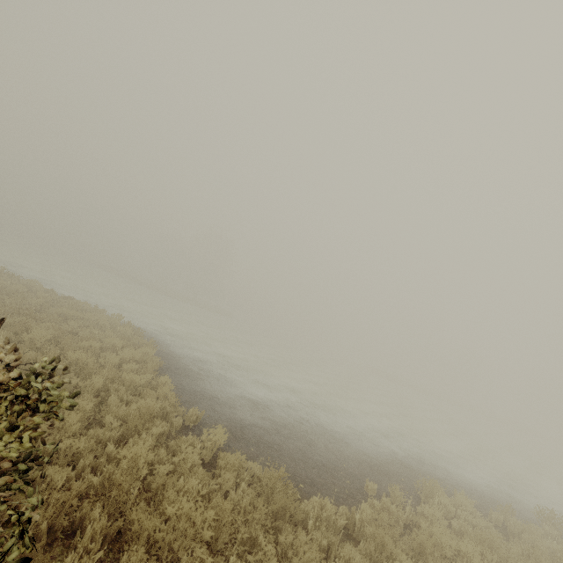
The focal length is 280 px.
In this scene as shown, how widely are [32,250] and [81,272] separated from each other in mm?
11089

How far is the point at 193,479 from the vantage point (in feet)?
15.7

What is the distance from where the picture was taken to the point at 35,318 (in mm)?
10297

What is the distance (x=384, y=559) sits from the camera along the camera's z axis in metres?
4.65

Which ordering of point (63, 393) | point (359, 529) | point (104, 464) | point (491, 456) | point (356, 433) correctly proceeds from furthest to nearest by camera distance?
point (491, 456) → point (356, 433) → point (359, 529) → point (104, 464) → point (63, 393)

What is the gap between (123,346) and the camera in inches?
414

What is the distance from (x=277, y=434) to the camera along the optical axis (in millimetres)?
9117

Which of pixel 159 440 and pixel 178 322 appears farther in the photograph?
pixel 178 322

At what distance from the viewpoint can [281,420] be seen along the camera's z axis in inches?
414

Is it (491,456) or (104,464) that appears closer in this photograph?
(104,464)

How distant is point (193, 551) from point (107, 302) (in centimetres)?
2195

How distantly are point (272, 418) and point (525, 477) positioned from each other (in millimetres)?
18015

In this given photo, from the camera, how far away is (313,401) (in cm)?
1542

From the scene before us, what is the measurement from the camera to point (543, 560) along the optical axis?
6.10 metres

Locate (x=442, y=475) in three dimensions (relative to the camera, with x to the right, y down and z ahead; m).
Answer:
(6.37, 7.69, 11.16)

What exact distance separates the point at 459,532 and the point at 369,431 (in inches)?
266

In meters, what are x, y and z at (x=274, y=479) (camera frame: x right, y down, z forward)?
(-0.15, 3.92, 5.56)

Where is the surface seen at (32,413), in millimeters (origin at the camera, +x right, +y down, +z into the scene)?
(-2433, 1283, 2746)

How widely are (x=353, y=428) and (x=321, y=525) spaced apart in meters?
8.28

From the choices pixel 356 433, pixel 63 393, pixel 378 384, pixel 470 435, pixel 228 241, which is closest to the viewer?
pixel 63 393

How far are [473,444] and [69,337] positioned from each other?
89.4 feet

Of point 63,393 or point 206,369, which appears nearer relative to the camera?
point 63,393
